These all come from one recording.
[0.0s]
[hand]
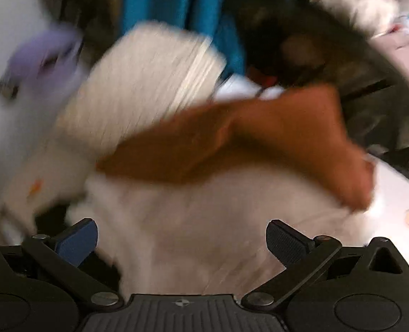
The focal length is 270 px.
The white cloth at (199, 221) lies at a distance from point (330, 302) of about 27.7 centimetres.
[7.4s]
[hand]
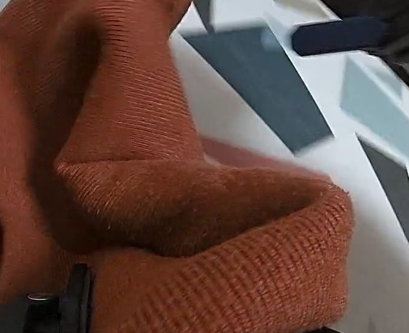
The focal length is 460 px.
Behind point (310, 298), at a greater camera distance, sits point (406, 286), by 22.9 centimetres.
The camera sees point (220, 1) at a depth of 44.2 centimetres.
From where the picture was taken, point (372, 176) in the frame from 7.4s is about 36.9 centimetres away.
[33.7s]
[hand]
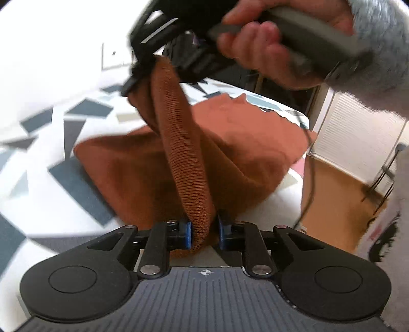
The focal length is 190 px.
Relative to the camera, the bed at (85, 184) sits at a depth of 19.9 centimetres.
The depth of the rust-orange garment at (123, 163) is 21.2 centimetres.
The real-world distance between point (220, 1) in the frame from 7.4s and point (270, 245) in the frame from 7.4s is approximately 40.2 centimetres.
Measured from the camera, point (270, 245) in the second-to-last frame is 8.3 centimetres away.
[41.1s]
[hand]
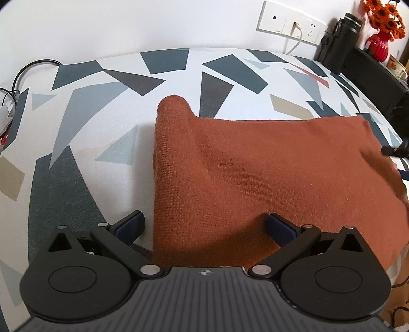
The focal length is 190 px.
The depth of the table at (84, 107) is 21.8 centimetres.
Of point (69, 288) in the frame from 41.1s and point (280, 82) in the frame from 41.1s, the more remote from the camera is point (280, 82) in the frame from 41.1s.
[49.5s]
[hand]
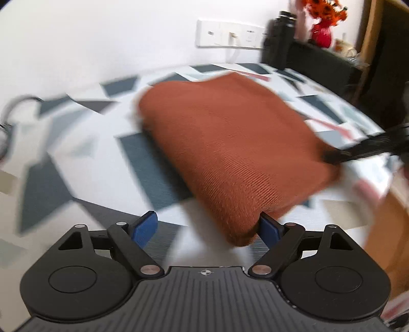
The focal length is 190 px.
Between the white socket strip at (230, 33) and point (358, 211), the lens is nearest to point (358, 211).
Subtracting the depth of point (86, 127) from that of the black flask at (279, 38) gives 26.5 centimetres.
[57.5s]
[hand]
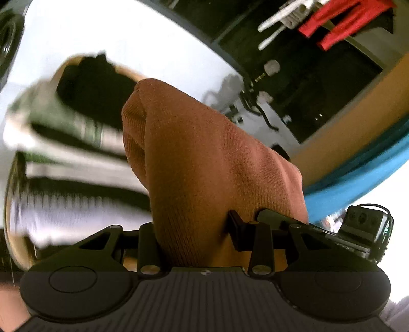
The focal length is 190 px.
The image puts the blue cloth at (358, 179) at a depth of 65.3 centimetres.
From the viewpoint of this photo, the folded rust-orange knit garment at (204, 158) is 11.1 centimetres away.
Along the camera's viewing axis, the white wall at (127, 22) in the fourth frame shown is 27.1 centimetres out.
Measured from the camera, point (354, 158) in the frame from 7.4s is 37.2 centimetres away.
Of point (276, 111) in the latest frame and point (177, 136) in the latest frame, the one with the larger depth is point (276, 111) in the latest frame.
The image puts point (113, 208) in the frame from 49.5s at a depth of 18.9 centimetres.
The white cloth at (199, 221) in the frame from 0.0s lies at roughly 32.9 centimetres from the camera.
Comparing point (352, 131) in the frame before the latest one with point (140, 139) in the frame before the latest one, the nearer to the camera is point (140, 139) in the frame before the latest one.
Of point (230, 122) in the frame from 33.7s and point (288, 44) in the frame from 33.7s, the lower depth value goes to point (288, 44) in the frame from 33.7s.
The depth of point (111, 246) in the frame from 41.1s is 7.3 centimetres.
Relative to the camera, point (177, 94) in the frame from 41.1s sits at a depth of 25.4 centimetres.
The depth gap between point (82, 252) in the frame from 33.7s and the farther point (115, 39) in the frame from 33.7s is 38.2 centimetres.
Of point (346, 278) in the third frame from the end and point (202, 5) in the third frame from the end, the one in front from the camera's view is point (346, 278) in the third frame from the end.
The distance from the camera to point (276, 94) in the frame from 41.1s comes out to 30.1 centimetres.
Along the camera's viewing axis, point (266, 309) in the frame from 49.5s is 4.1 centimetres out.
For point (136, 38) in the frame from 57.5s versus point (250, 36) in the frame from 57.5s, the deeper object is point (250, 36) in the frame from 57.5s.
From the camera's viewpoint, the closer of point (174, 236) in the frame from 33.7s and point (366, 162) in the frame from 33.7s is point (174, 236) in the frame from 33.7s.
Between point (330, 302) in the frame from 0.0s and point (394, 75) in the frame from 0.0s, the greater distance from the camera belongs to point (394, 75) in the frame from 0.0s.
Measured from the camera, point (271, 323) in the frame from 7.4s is 7.7 centimetres away.
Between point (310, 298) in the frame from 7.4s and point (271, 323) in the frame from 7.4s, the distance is 0.9 centimetres.
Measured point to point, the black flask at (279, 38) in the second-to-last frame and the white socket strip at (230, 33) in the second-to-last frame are 19.7 centimetres apart.
